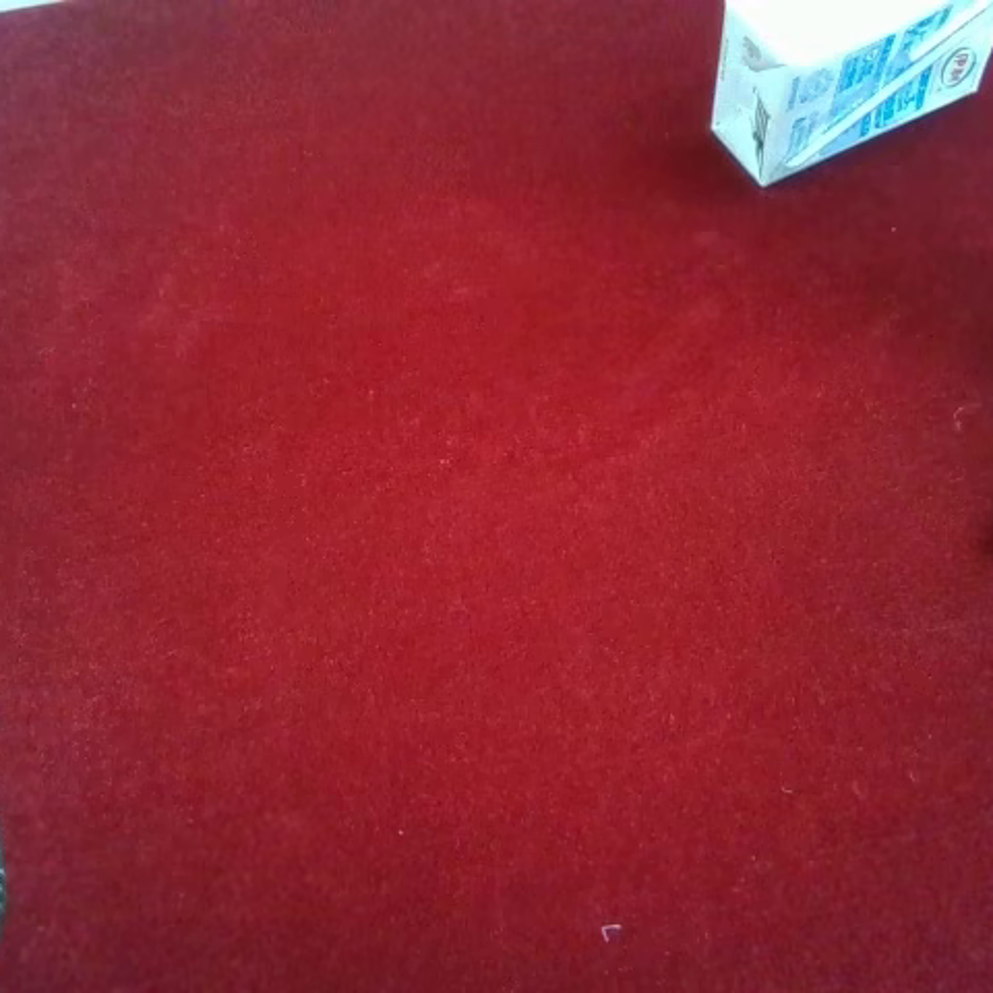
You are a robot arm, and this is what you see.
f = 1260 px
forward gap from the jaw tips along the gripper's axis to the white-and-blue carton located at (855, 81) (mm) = 412
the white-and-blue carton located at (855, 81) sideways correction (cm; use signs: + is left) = -14.7
